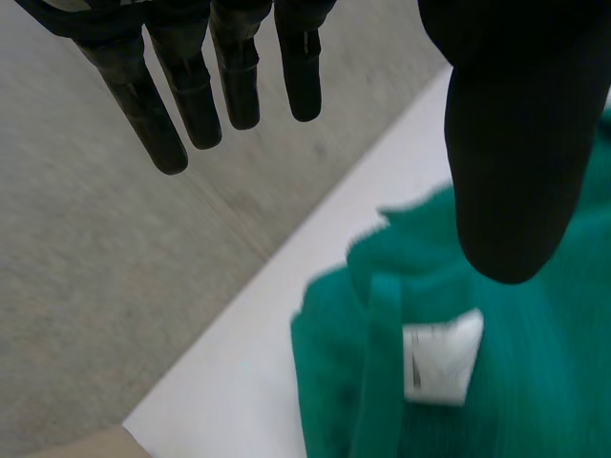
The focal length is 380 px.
Operator: So how far is pixel column 286, row 425 from pixel column 355, row 16 (m)?
Robot: 0.763 m.
Operator: Say how much deeper pixel column 355, row 16 sits than pixel column 270, row 445. Use m.
Robot: 0.483 m.
Operator: depth check: pixel column 155, row 357 vs pixel column 277, row 118, which is farther
Robot: Pixel column 277, row 118.
Operator: Pixel column 243, row 279 or pixel column 286, row 425, which one's closer?
Robot: Pixel column 286, row 425.
Operator: Distance from camera to pixel column 240, row 247: does it exceed 1 m?
Robot: No.
Operator: Estimate how far pixel column 240, row 247 lies from pixel column 243, row 279 in the physical scene. Use m.
Robot: 0.052 m.
Operator: Please determine how far apart pixel column 155, row 357 and pixel column 277, row 118 are. Use m.
Robot: 0.437 m.
